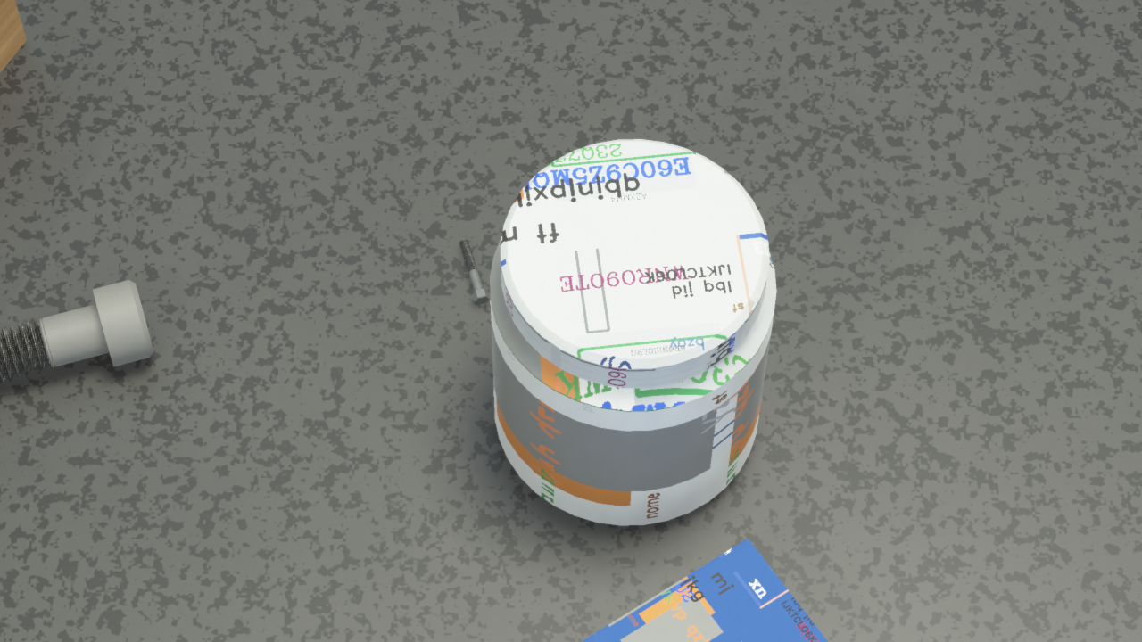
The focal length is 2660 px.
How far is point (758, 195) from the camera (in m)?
0.86
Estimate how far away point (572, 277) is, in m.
0.73
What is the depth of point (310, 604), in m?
0.79
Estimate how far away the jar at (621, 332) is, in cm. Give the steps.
Actual size ≈ 7.8 cm
Edges: (492, 332), (770, 332)
Size in pixels = 770 − 492 = 278 px
Depth = focal length × actual size / size in pixels = 2660 × 7.8 / 278 = 74.6 cm
